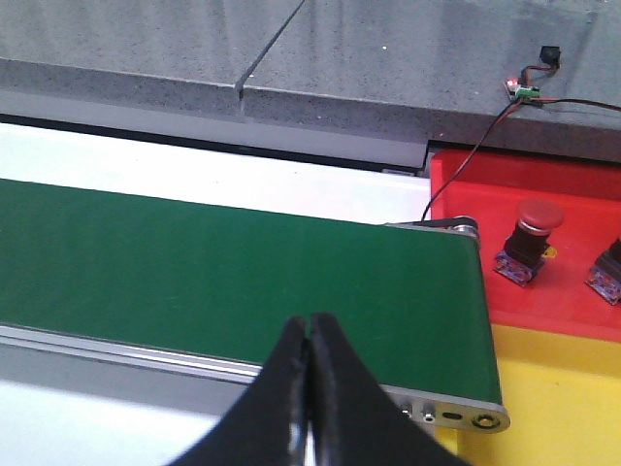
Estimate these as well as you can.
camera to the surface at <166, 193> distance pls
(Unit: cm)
55 cm

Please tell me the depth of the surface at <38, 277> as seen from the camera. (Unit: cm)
35 cm

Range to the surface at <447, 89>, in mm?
550 mm

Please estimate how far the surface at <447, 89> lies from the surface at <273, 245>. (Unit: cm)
31 cm

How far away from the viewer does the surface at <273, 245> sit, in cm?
38 cm

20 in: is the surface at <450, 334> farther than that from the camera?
no

